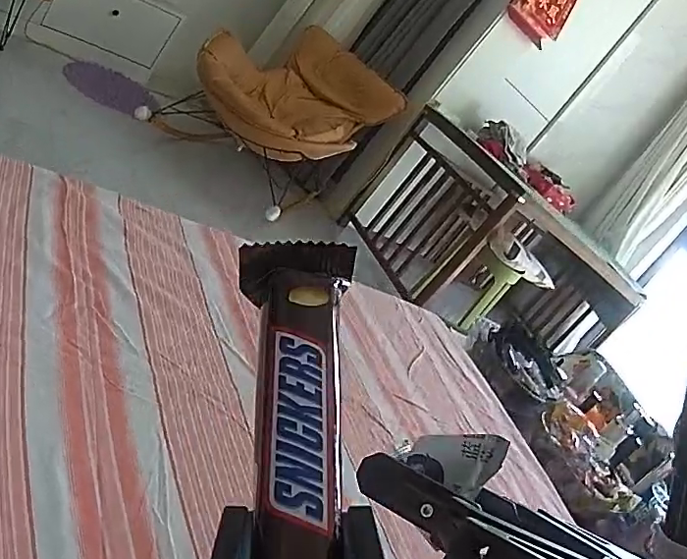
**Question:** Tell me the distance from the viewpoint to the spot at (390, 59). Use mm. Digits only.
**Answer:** 2763

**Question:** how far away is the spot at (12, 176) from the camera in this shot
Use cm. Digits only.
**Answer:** 52.8

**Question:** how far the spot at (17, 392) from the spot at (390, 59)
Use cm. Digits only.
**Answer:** 270.6

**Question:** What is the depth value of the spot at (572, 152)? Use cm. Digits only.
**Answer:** 326.4

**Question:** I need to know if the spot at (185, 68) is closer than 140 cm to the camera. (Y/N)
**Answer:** N

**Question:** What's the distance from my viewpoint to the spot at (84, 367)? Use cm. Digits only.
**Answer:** 40.2

